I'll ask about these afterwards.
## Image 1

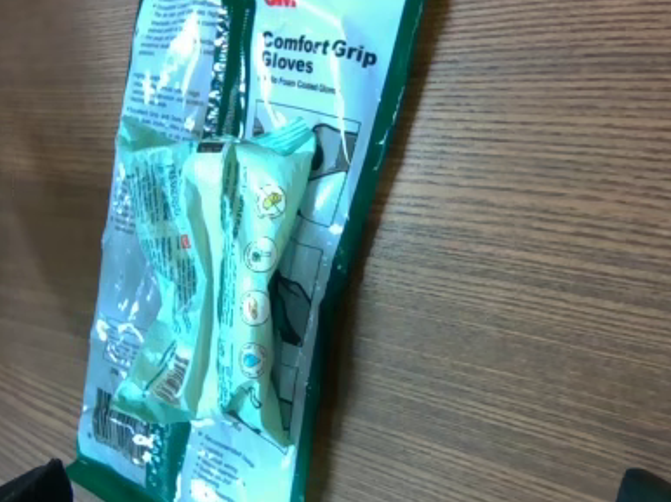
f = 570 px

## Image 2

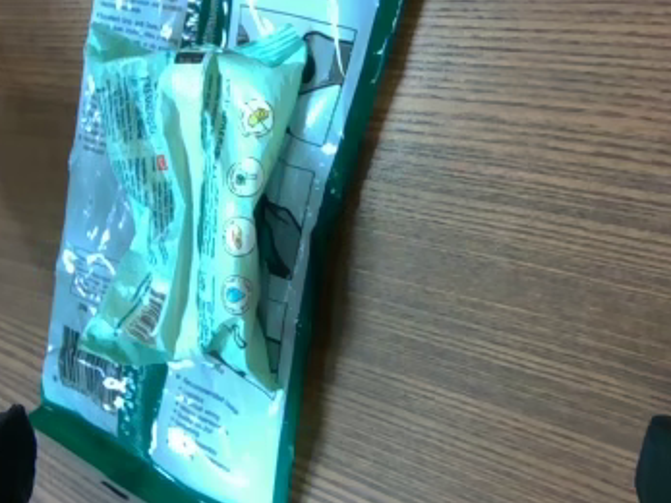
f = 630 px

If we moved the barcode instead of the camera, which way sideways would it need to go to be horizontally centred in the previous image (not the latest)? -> Right
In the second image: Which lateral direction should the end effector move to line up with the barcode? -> Left
